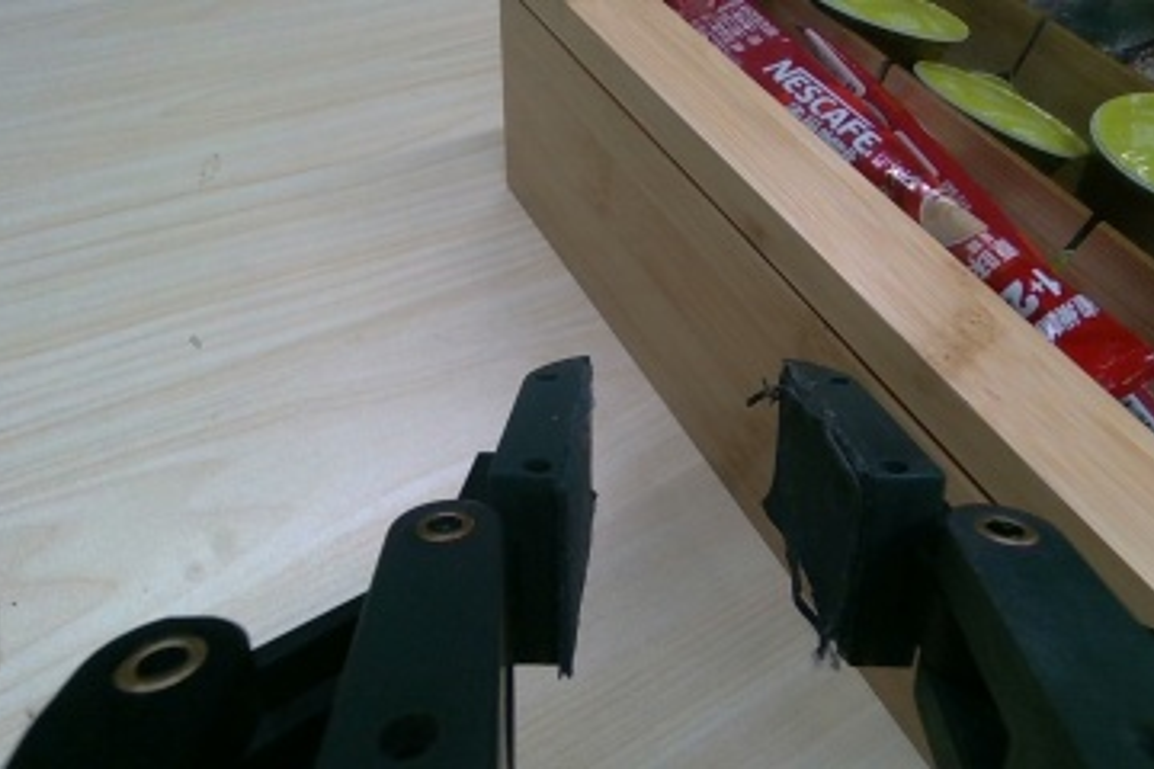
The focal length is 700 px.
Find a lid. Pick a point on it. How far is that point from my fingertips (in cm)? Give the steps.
Where the fingertips would meet: at (687, 430), depth ≈ 11.4 cm
Lid: at (976, 91), depth ≈ 19.1 cm
Forward = object depth - fingertip depth = 19.1 - 11.4 = 7.7 cm
Right of the fingertips ≈ 8.6 cm
Down from the fingertips ≈ -8.9 cm
Straight-line distance = sqrt(forward^2 + right^2 + down^2) = sqrt(7.7^2 + 8.6^2 + (-8.9)^2) = 14.6 cm
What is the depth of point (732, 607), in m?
0.175
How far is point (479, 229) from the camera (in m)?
0.243
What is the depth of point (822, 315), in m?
0.133
